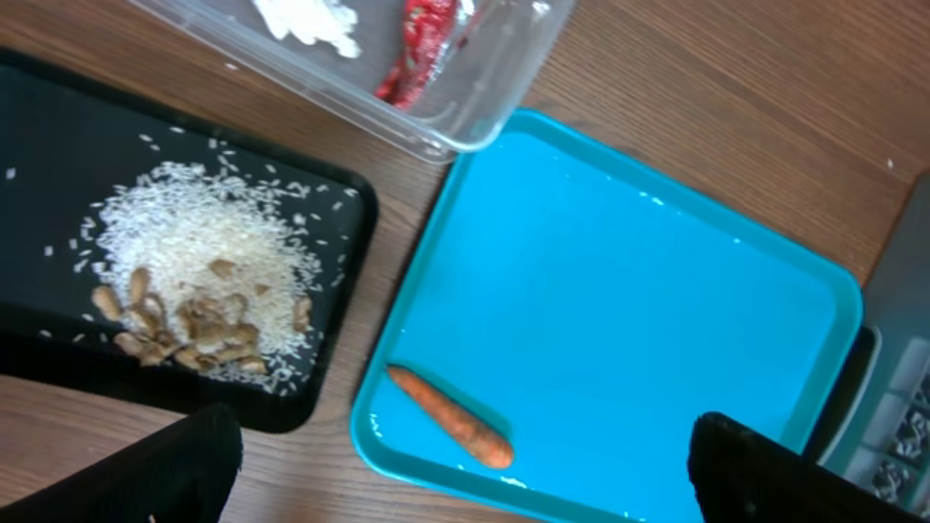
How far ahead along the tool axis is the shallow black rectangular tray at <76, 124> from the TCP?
24.3cm
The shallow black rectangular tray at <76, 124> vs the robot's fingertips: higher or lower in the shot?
higher
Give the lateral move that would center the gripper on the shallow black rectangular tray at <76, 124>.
left 25.5cm
